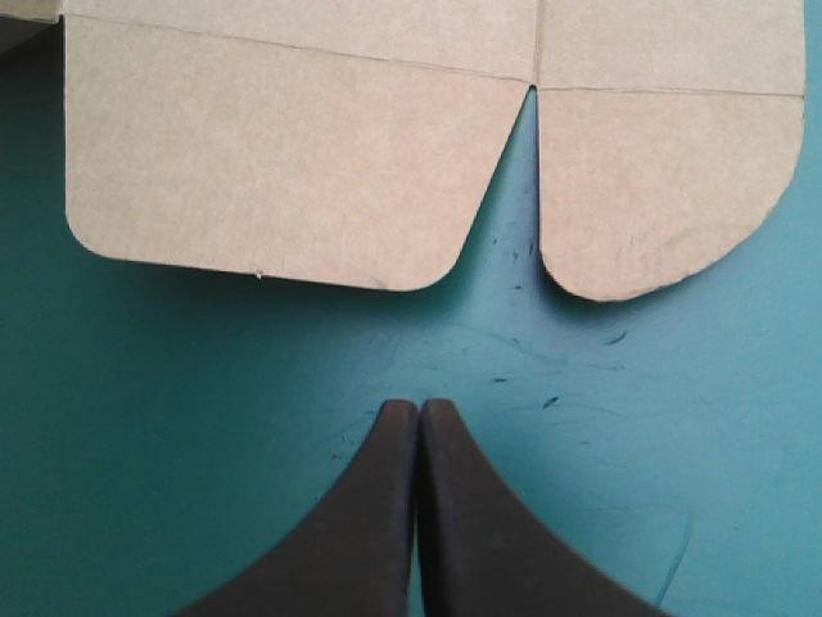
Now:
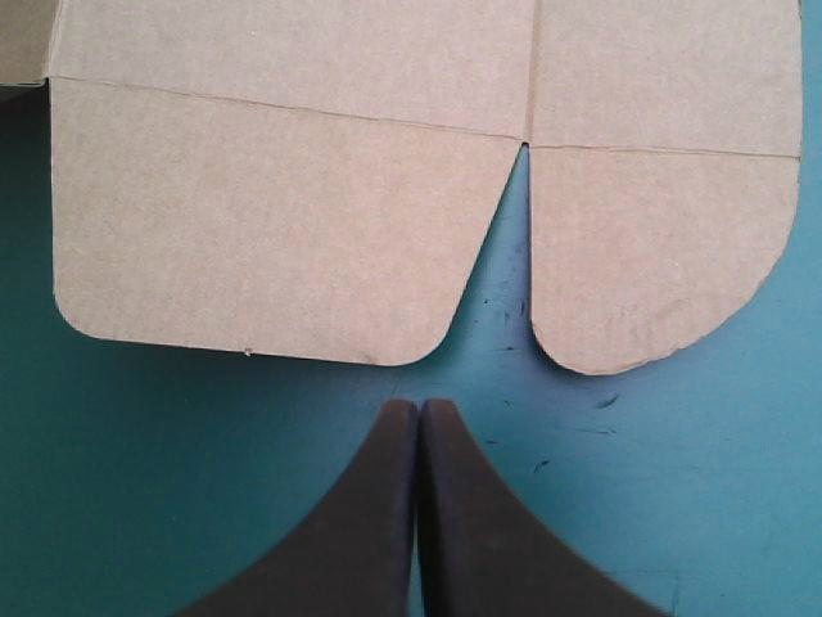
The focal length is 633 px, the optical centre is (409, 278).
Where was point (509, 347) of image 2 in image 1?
[517, 286]
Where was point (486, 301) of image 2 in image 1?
[494, 241]
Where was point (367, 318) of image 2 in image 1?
[378, 243]
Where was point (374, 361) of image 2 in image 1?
[384, 286]
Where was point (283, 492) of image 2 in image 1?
[290, 428]
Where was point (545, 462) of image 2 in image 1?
[554, 398]
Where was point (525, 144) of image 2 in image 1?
[533, 87]
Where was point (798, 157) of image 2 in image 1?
[802, 95]
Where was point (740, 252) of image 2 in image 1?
[748, 184]
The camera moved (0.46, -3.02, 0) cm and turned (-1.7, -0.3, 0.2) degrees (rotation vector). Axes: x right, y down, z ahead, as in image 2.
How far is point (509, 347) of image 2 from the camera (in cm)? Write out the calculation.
In image 1: (517, 286)
Lens distortion: small
With the camera's turn undone = (517, 286) rotated by (1.7, 0.3, -0.2) degrees = (520, 267)
Disparity in y = 267 - 347 = -80 px
Pixels from centre = 267 - 278 = -11 px
Depth = (focal length * move down - pixels from centre * move ahead) / disparity = (633 * (-3.02) - (-11) * 0) / (-80) = (-1911.66 - 0) / (-80) = -1911.66 / (-80) = 23.9 cm
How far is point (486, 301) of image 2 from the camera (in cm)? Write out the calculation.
In image 1: (494, 241)
Lens distortion: small
With the camera's turn undone = (494, 241) rotated by (1.7, 0.3, -0.2) degrees = (497, 222)
Disparity in y = 222 - 301 = -79 px
Pixels from centre = 222 - 278 = -56 px
Depth = (focal length * move down - pixels from centre * move ahead) / disparity = (633 * (-3.02) - (-56) * 0) / (-79) = (-1911.66 - 0) / (-79) = -1911.66 / (-79) = 24.2 cm
